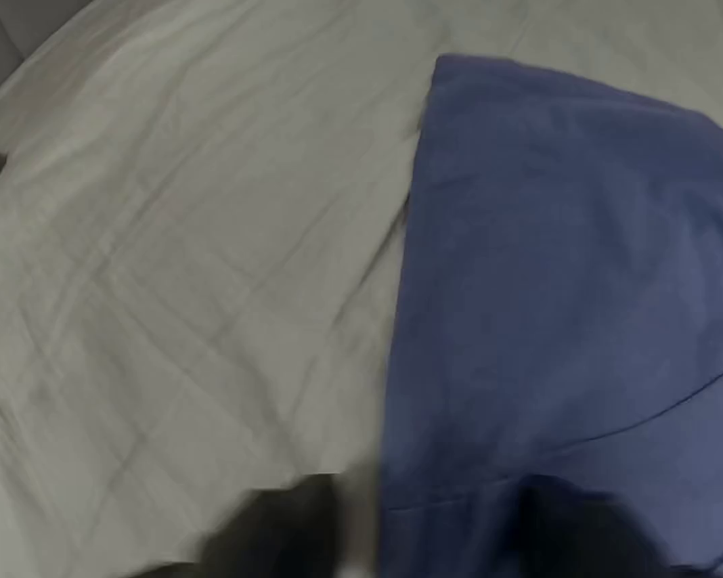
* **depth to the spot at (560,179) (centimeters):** 16.4
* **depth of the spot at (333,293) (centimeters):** 13.5
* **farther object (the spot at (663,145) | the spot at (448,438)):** spot at (663,145)
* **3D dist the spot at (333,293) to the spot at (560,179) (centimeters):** 12.2
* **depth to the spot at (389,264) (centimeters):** 13.8
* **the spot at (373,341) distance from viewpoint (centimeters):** 12.7
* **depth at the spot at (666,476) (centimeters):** 10.8
